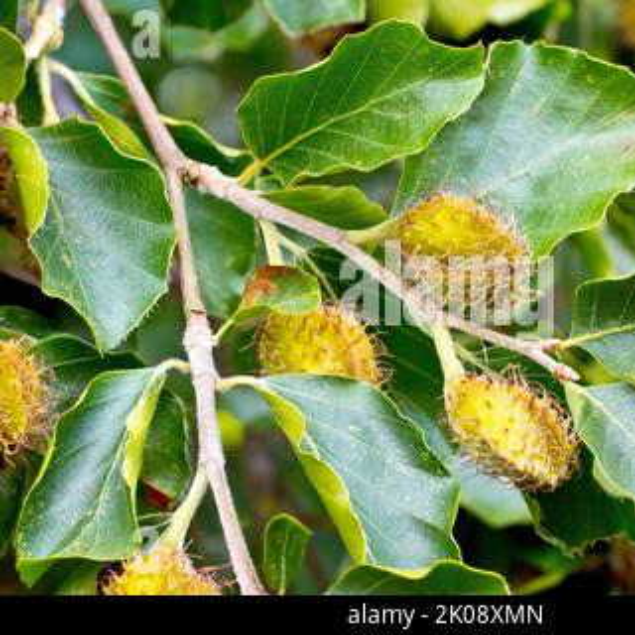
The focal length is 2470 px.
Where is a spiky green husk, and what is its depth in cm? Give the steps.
Pixel: (463, 253)
Edge pixels: (401, 221), (524, 288)
Apparent span = sqrt((524 - 401)^2 + (288 - 221)^2) = 140 px
True span ≈ 2.4 cm
Depth = focal length * true span / apparent span = 2470 * 2.4 / 140 = 42.3 cm
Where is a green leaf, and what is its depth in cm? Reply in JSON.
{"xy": [546, 141], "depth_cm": 43.9}
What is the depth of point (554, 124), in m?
0.440
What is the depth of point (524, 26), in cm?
57.5
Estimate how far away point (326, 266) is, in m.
0.447
